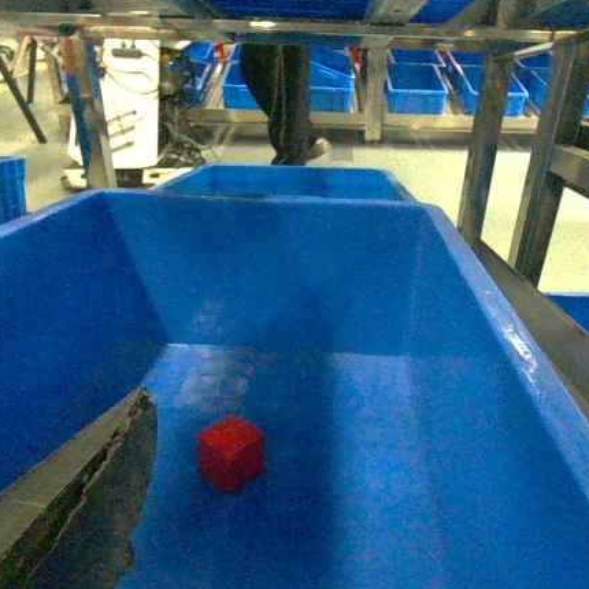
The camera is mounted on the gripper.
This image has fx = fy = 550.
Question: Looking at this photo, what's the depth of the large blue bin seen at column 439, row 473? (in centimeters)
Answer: Roughly 39.1 cm from the viewpoint.

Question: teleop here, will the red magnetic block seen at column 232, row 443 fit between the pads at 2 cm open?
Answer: no

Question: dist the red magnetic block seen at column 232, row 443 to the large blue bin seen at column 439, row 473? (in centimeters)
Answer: Close to 14.9 cm.

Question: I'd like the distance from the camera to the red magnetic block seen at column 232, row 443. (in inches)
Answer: Looks like 15.4 in.

